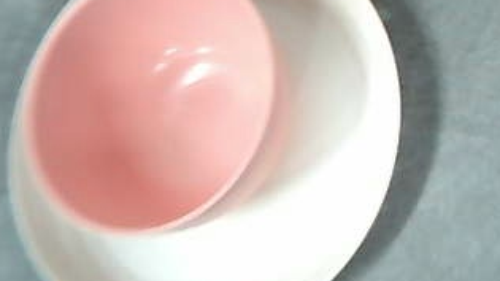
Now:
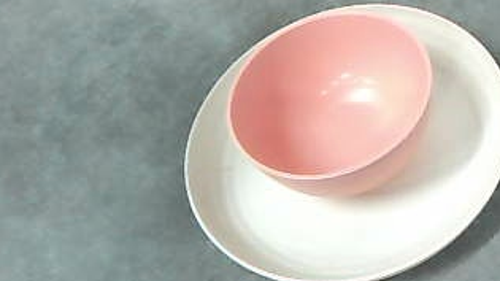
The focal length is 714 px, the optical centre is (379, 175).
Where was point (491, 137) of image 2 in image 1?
[376, 90]
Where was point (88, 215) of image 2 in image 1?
out of view
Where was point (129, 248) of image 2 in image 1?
out of view
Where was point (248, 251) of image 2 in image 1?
out of view
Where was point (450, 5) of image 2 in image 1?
out of view
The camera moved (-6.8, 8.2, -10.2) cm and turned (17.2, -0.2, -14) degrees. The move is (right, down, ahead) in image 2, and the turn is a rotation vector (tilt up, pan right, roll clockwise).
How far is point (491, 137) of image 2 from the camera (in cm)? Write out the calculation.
Same point in image 1: (376, 90)
Lens distortion: small
With the camera's turn undone = (376, 90) rotated by (-17.2, 0.2, 14) degrees = (373, 306)
Disparity in y = 306 - 137 = 169 px
Pixels from centre = 306 - 175 = 131 px
Depth = (focal length * move down - pixels from centre * move ahead) / disparity = (714 * 8.2 - 131 * (-10.2)) / 169 = (5854.8 - (-1336.2)) / 169 = 7191 / 169 = 42.6 cm
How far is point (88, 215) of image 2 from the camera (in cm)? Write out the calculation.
Same point in image 1: out of view, so can't triangulate
Estimated depth ≈ 47.0 cm
